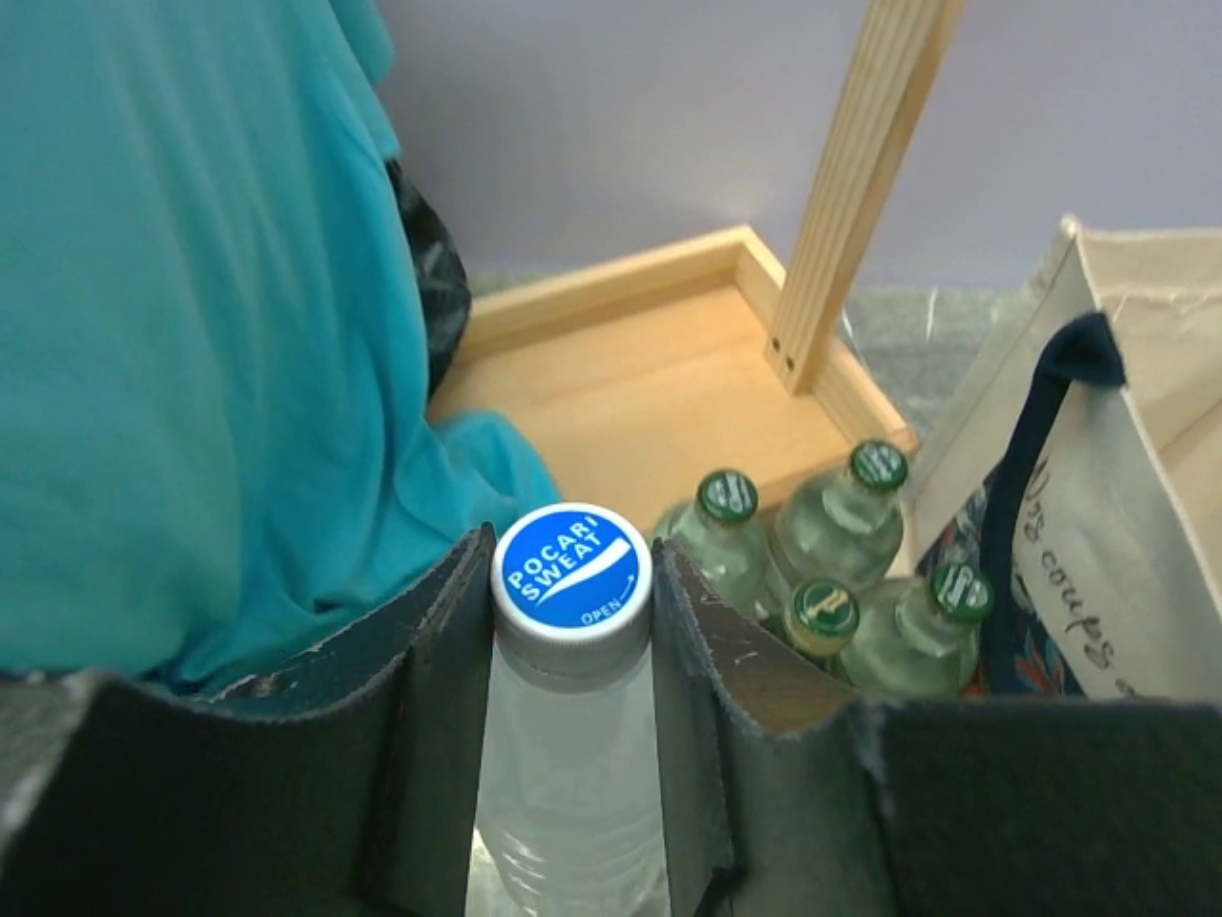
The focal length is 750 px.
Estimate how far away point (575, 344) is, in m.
0.592
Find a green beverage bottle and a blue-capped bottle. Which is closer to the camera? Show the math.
Green beverage bottle: at (821, 616), depth ≈ 28.5 cm
Blue-capped bottle: at (548, 650), depth ≈ 8.9 cm
Comparison: 8.9 < 28.5
Answer: blue-capped bottle
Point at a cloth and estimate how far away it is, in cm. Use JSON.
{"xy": [226, 476], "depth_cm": 33.6}
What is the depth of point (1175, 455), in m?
0.421
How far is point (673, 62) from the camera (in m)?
0.499
